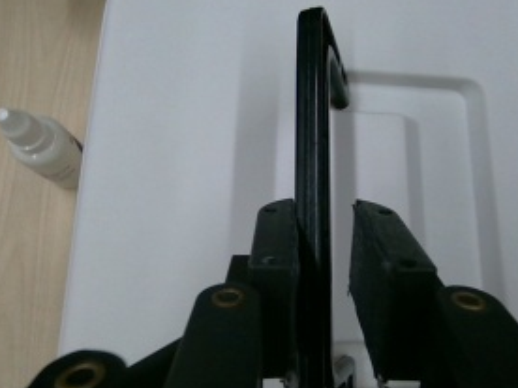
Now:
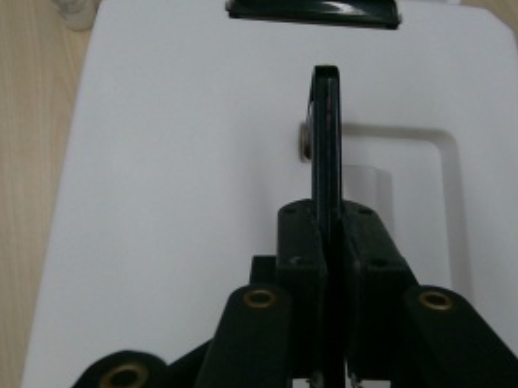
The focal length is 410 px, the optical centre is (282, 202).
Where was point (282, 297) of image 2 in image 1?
on the gripper
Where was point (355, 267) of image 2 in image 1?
on the gripper
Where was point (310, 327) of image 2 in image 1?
on the gripper
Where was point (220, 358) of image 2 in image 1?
on the gripper
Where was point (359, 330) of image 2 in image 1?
on the gripper
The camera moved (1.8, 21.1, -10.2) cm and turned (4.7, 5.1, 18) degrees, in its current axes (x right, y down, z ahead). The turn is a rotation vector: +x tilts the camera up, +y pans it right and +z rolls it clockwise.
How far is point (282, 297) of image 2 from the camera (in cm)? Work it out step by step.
Match in image 1: it moves with the camera, so can't triangulate
Estimated depth: about 7.0 cm
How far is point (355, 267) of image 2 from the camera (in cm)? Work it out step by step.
Match in image 1: it moves with the camera, so can't triangulate
Estimated depth: about 7.7 cm
